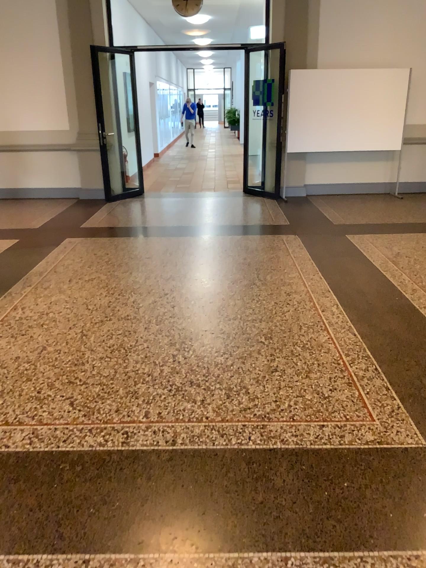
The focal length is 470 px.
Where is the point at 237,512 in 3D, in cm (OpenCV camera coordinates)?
(10, 89, 180)

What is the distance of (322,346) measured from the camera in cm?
305

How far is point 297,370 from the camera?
2770 mm

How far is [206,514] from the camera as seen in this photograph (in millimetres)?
1796

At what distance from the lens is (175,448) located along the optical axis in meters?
2.15

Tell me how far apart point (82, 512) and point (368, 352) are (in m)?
1.91

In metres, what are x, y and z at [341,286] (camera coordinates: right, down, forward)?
(1.10, 0.07, 4.02)

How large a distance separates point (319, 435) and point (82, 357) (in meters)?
1.52

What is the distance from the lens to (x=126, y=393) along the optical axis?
2.57 m

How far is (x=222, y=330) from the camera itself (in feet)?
10.8

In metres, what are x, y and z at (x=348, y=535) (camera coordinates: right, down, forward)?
(0.49, 0.92, 1.70)

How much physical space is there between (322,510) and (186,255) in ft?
10.9

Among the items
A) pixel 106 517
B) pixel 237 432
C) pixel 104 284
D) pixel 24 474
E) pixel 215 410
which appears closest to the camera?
pixel 106 517

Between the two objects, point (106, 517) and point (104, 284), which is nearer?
point (106, 517)

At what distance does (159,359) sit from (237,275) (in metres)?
1.60

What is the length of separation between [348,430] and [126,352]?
142cm

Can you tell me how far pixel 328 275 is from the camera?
4.28 metres

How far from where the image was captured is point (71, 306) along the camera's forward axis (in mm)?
3711

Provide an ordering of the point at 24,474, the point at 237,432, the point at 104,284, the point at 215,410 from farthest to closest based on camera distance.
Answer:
1. the point at 104,284
2. the point at 215,410
3. the point at 237,432
4. the point at 24,474

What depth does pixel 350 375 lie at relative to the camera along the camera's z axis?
2709 mm

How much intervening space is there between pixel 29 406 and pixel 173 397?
751 mm

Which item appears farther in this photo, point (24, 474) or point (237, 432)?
point (237, 432)
